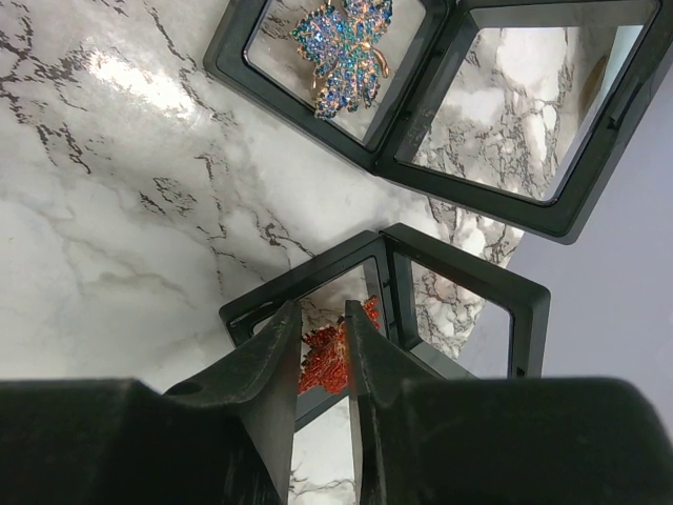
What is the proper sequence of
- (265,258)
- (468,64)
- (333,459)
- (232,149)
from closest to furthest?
(232,149), (265,258), (468,64), (333,459)

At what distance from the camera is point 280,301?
14.7cm

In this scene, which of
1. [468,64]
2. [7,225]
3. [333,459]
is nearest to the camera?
[7,225]

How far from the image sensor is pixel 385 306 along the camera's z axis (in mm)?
180

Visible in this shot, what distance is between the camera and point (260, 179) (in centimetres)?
13.6

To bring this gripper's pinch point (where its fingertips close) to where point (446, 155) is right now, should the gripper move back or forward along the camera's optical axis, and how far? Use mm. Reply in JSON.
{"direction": "forward", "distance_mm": 34}

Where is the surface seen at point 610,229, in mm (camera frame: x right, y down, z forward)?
(174, -16, 262)

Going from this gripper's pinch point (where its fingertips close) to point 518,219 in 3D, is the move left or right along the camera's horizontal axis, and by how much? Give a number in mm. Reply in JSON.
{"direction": "right", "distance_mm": 54}

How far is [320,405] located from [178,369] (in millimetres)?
63

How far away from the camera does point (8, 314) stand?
108mm

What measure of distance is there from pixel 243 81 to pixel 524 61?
0.144 meters

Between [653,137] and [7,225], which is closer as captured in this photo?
[7,225]

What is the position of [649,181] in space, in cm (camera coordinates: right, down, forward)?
(19.4, -4.6, 25.5)

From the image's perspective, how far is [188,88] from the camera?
11.4 centimetres

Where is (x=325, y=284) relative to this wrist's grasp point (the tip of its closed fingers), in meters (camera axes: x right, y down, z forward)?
(0.001, -0.008, 0.009)

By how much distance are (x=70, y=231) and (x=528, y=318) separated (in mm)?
131

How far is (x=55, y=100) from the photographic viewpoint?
0.098m

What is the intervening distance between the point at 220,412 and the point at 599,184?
100 mm

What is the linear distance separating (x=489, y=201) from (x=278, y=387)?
7.6 cm

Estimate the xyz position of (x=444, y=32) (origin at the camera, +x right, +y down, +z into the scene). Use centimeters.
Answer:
(3.7, -7.7, 14.3)

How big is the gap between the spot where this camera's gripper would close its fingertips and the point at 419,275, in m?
0.070

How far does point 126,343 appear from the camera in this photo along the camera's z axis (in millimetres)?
129

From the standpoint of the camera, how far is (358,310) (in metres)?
0.129

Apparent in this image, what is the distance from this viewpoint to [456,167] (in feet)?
0.624

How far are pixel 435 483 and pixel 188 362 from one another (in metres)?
0.129

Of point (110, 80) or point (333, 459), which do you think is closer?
point (110, 80)

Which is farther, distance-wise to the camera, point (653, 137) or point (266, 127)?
point (653, 137)
